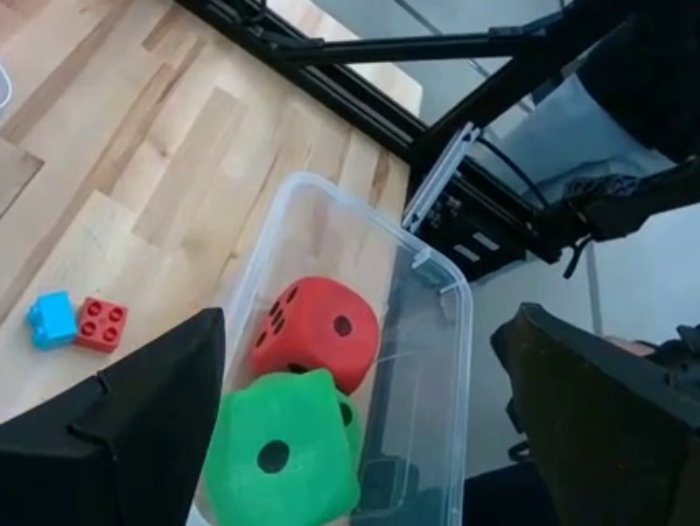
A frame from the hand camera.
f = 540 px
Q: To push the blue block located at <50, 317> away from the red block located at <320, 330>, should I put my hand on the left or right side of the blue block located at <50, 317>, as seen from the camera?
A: Right.
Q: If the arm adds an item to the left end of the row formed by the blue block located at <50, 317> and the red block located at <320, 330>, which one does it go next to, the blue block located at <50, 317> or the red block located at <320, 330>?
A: The blue block.
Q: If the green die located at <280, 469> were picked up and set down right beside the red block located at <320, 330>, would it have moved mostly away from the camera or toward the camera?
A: Away from the camera.
